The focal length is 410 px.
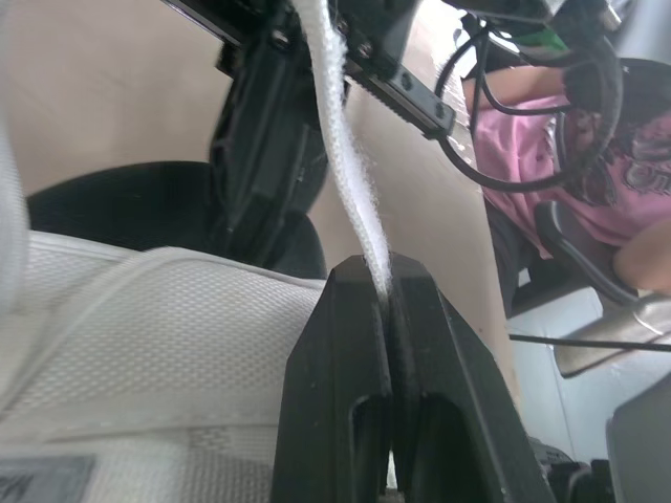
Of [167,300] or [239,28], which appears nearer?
[167,300]

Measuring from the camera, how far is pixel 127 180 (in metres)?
0.115

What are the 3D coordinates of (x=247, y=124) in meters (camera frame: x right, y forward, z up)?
(-0.023, 0.108, 0.033)

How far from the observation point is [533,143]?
77.3 centimetres

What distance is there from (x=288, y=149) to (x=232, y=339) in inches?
2.09

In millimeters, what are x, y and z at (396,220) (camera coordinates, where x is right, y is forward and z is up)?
(34, 231, 17)

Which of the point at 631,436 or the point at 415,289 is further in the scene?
the point at 631,436

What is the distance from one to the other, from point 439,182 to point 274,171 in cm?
18.7

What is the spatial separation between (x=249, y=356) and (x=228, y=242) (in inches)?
1.38

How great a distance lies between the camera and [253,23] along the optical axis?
121 mm

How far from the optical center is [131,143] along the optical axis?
161mm

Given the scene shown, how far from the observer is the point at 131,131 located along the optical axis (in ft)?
0.536

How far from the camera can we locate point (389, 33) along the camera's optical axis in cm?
11.8

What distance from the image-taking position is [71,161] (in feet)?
0.469

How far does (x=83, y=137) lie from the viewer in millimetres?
150

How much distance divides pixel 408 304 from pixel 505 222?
751 mm

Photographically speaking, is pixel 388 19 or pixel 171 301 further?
pixel 388 19

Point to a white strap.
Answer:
(338, 126)
